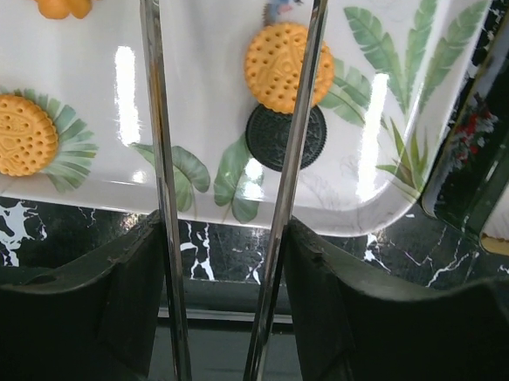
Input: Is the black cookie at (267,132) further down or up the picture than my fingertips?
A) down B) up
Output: B
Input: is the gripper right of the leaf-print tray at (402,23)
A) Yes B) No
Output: B
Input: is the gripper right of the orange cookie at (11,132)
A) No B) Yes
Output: B
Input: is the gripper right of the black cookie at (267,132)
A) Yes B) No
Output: B
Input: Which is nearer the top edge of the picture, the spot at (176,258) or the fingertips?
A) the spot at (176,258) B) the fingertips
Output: B
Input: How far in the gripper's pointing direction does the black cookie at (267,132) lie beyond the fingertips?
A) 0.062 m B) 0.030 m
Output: A
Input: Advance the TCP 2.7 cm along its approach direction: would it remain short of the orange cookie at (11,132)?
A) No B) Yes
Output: B
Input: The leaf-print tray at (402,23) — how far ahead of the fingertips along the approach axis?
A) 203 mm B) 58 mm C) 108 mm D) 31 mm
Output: C
